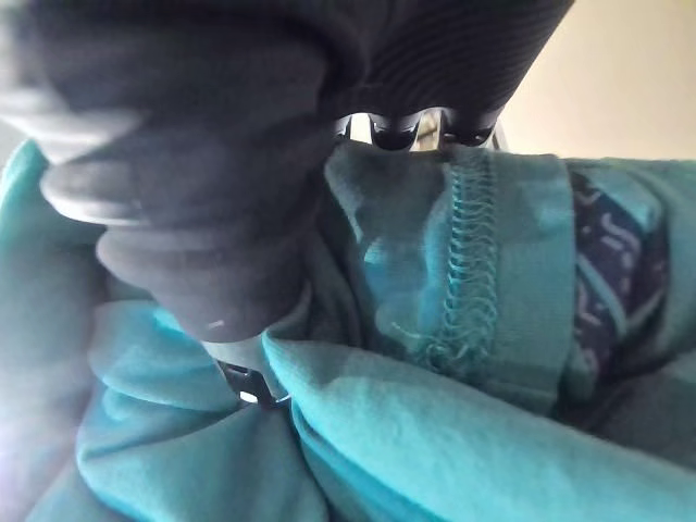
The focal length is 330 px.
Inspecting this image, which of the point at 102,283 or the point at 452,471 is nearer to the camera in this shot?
the point at 452,471

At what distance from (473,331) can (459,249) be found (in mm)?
18

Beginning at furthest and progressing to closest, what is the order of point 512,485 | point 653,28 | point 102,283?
1. point 653,28
2. point 102,283
3. point 512,485

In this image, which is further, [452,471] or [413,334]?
[413,334]

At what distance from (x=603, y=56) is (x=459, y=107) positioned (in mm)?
454

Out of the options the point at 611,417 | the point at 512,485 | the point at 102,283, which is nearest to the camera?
the point at 512,485

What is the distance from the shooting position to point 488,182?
79mm

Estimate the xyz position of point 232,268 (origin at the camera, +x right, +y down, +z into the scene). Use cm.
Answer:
(-2.0, -0.1, 6.1)

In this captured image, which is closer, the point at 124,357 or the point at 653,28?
the point at 124,357

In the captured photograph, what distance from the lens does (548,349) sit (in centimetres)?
6.8

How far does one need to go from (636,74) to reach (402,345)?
0.497m

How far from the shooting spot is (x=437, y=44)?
50mm

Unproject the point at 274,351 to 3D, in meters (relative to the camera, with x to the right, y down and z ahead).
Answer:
(-0.015, 0.018, 0.074)

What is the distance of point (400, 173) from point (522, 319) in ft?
0.144

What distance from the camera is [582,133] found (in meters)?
0.410

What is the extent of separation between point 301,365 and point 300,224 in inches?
1.25

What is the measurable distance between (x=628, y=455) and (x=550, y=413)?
0.024 m

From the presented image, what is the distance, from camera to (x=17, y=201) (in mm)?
77

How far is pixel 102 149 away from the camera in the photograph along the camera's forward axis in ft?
0.127

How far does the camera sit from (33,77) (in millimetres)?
32

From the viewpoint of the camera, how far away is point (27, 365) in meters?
0.087

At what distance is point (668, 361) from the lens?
2.82 inches

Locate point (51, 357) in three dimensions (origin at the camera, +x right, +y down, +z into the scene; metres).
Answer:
(-0.078, 0.023, 0.088)
